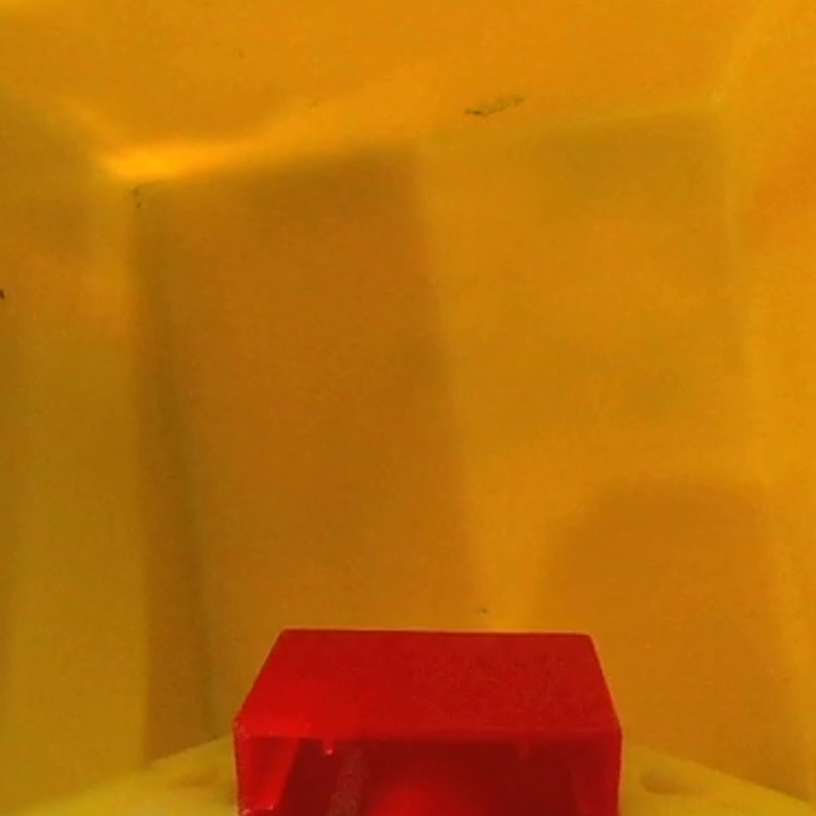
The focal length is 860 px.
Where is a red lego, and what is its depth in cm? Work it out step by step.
Position in the image: (430, 771)
Endpoints: (238, 798), (616, 798)
Size in pixels = 616 - 238 = 378 px
Real size ~ 3.0 cm
Depth = focal length * real size / size in pixels = 860 * 3.0 / 378 = 6.8 cm
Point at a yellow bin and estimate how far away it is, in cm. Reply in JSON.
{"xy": [638, 284], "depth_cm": 14.0}
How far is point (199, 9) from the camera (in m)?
0.106
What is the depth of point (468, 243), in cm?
14.3
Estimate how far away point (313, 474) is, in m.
0.145
